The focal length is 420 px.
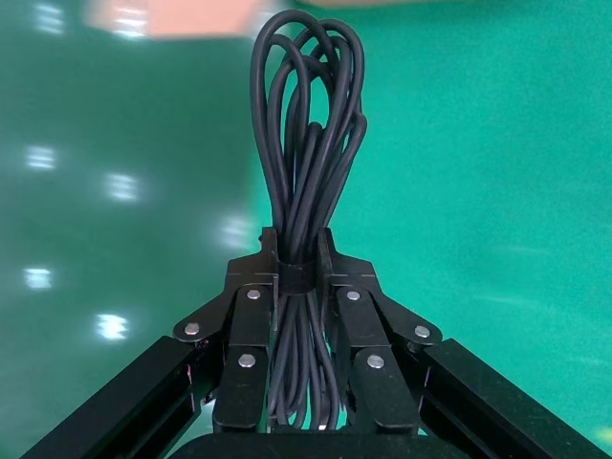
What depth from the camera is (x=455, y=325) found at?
34.6cm

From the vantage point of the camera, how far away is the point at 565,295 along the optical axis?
0.307m

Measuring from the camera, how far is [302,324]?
0.515ft

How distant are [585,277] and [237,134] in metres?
0.316

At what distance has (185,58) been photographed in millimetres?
437

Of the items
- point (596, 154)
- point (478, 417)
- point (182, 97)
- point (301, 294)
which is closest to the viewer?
point (478, 417)

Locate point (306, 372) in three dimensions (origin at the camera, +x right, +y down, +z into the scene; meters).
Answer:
(0.000, 0.054, 0.158)

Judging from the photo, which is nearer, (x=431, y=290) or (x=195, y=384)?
(x=195, y=384)

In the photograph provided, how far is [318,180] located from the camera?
5.85 inches

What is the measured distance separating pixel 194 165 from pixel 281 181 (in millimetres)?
326

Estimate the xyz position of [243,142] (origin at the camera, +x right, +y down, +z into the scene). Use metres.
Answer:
(-0.064, -0.088, 0.417)

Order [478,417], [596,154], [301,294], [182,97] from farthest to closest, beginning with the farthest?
[182,97]
[596,154]
[301,294]
[478,417]

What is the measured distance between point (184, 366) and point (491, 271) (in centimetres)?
28.6

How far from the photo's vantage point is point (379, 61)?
1.123ft

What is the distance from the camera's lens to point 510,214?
315 mm

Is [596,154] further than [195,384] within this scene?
Yes

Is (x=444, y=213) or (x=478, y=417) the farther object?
(x=444, y=213)

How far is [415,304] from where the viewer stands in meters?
0.359

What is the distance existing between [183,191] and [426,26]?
29.6 cm

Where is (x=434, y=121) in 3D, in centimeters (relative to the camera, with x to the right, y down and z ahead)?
(9.8, -8.3, 33.0)

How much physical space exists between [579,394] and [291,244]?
11.03 inches

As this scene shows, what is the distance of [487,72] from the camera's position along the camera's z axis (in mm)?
308

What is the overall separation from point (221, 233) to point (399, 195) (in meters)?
0.199
